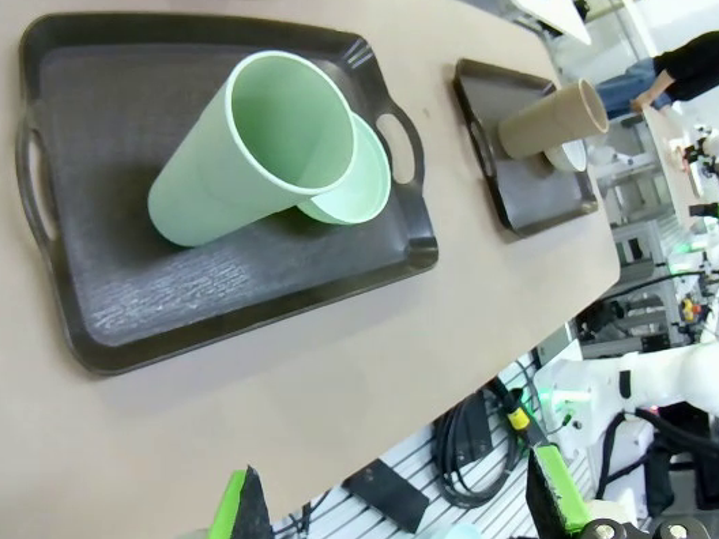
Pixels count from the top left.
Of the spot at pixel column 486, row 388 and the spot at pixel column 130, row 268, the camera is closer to the spot at pixel column 130, row 268.
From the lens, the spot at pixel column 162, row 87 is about 39 cm away.
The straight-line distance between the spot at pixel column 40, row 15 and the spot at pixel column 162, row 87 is 14 cm.
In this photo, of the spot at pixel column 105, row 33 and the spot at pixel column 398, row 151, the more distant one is the spot at pixel column 398, row 151.
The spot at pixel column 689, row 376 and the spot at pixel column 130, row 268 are 88 cm apart.
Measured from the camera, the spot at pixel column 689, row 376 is 74 cm away.
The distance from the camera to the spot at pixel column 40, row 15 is 32 cm.
